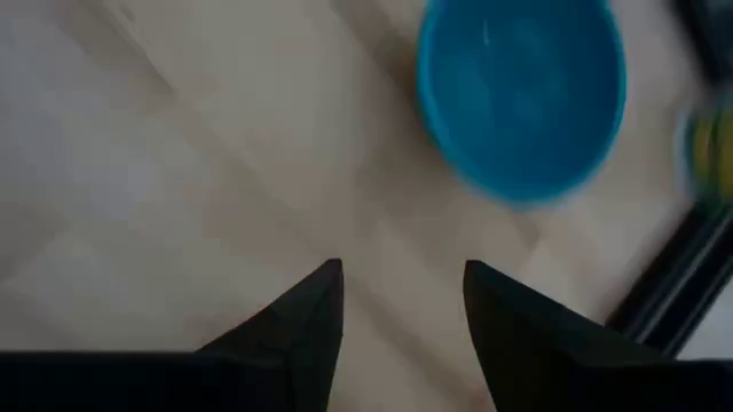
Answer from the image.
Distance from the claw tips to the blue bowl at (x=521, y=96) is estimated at 21.7 centimetres.
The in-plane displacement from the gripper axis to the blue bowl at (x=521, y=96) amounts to 10.2 centimetres right and 3.6 centimetres up.
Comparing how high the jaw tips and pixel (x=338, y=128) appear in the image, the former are lower.
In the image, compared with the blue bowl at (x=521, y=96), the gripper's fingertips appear lower.
